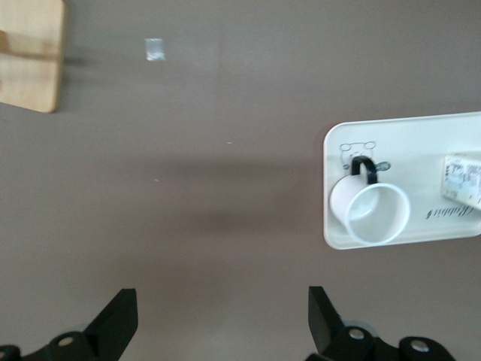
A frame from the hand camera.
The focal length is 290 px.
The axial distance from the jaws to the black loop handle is 30.0 centimetres.
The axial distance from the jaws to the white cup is 34.2 centimetres.
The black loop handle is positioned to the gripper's right.
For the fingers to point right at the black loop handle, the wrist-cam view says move up.
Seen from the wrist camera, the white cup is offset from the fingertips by 23.7 centimetres to the right.
